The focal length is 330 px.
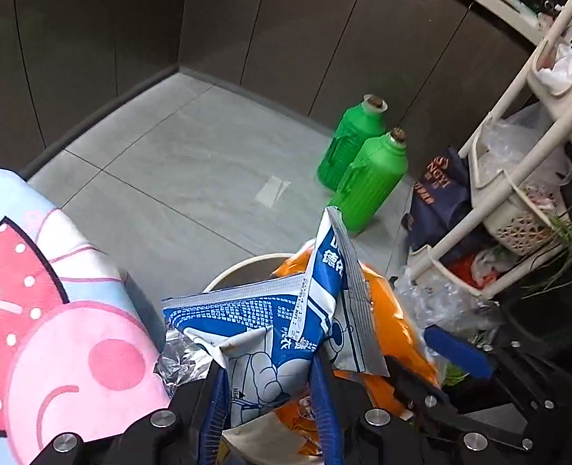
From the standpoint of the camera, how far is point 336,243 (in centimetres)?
13.8

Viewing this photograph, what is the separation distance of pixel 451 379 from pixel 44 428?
27.91 inches

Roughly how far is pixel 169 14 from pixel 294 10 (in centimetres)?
47.3

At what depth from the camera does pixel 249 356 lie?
0.114 metres

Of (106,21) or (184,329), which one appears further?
(106,21)

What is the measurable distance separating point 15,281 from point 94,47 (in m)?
0.990

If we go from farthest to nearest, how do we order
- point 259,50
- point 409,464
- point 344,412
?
point 259,50 > point 344,412 > point 409,464

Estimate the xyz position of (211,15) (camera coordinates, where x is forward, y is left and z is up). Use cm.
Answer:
(102.9, 26.5, 83.8)

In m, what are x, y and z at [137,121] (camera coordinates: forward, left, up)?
(1.053, 0.522, 0.416)

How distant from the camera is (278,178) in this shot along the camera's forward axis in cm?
105.1

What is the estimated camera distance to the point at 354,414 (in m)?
0.076

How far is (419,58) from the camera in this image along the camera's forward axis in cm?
86.8

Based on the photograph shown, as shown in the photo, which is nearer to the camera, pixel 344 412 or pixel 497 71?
pixel 344 412

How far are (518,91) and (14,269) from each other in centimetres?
95.4

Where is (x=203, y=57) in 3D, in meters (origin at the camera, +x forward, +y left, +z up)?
(1.191, 0.323, 0.733)

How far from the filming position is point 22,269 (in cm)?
14.3

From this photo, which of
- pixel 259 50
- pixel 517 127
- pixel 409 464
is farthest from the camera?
pixel 259 50

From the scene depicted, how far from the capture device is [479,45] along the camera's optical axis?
0.738 m

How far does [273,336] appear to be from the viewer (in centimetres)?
11.6

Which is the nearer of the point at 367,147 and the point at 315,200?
the point at 367,147

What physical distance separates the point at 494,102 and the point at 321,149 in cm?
65.0

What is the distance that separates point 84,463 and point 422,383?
0.553 ft

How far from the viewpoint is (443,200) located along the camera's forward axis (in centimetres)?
76.4
